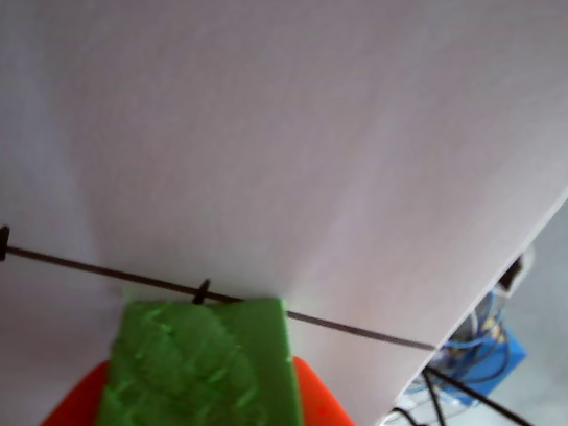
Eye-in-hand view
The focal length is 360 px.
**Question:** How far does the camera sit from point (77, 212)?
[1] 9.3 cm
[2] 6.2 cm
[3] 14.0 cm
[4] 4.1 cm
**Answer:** 2

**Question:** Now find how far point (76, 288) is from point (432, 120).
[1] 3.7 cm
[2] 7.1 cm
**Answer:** 2

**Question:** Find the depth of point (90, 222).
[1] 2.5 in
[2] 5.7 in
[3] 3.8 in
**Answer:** 1

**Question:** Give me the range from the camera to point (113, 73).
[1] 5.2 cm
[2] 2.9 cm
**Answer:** 1

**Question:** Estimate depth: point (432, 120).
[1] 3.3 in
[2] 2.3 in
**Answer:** 2

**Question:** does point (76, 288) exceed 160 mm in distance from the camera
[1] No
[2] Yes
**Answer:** 1

